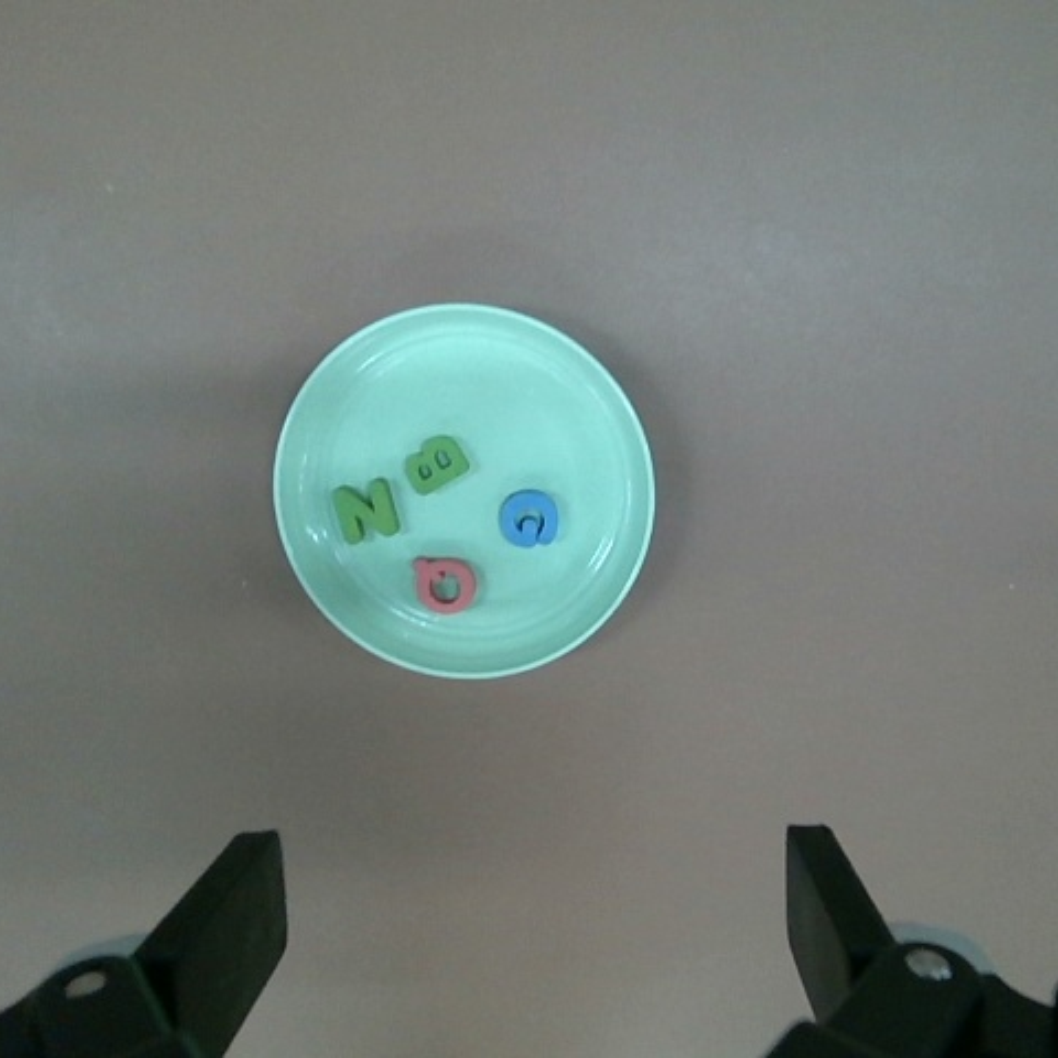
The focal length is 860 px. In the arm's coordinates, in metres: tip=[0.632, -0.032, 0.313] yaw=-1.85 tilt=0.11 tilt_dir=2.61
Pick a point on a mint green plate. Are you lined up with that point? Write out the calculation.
Mint green plate: pixel (481, 375)
Going straight down, the gripper lands at: (580, 518)
Offset right in the picture ~ -0.051 m
Offset up in the picture ~ 0.077 m
Picture right, in the arm's axes = (cos(yaw), sin(yaw)) = (cos(-1.85), sin(-1.85)) = (-0.276, -0.961)
Picture up, in the arm's axes = (-sin(yaw), cos(yaw)) = (0.961, -0.276)
Move = offset right * picture right + offset up * picture up = -0.051 * (-0.276, -0.961) + 0.077 * (0.961, -0.276) = (0.088, 0.028) m
Goal = tip + move = (0.632, -0.032) + (0.088, 0.028) = (0.720, -0.004) m
Distance to move = sqrt(0.088**2 + 0.028**2) = 0.092 m
Lined up (within 0.02 m)? 0.092 >= 0.02, so no
